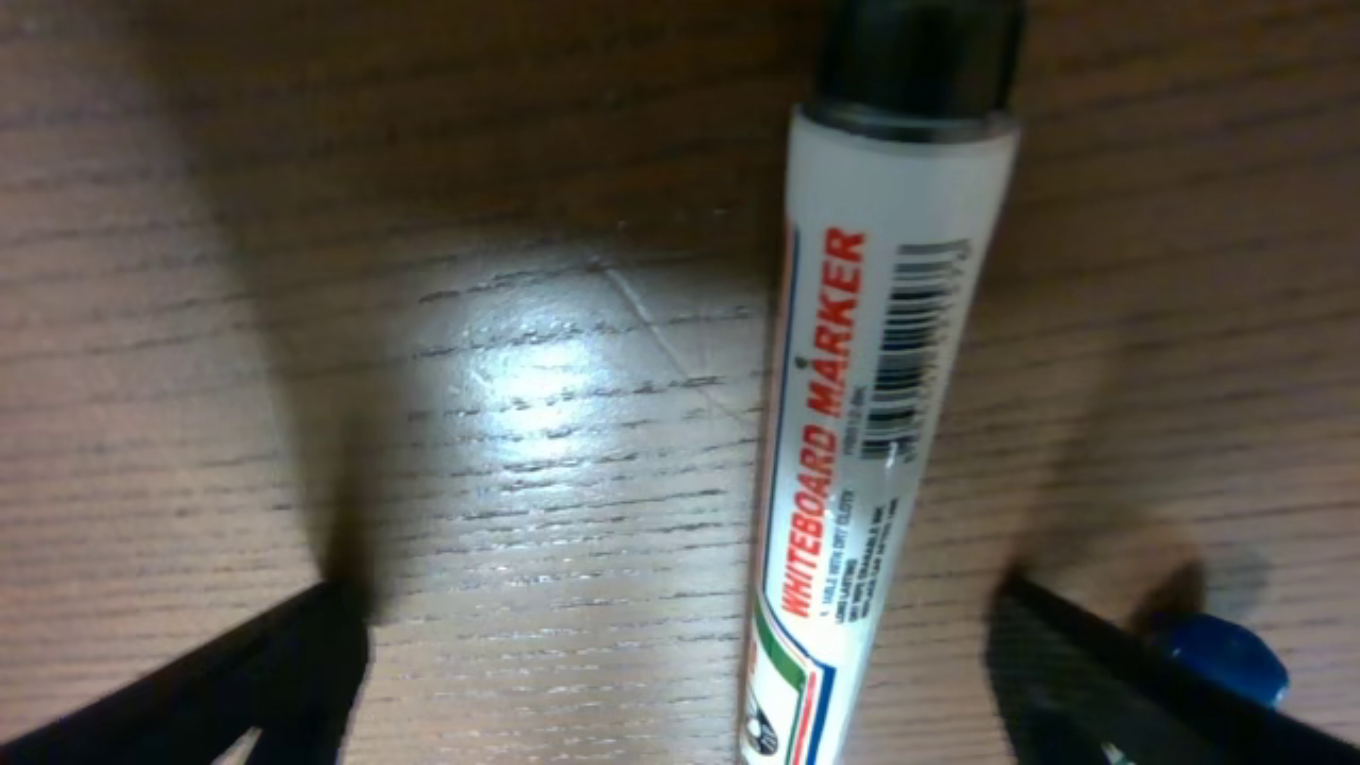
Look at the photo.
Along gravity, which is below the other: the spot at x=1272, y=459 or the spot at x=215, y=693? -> spot at x=1272, y=459
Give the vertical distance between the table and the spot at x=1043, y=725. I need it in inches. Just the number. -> 0.7
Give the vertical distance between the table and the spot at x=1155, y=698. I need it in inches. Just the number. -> 1.0
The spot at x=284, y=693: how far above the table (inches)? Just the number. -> 0.7
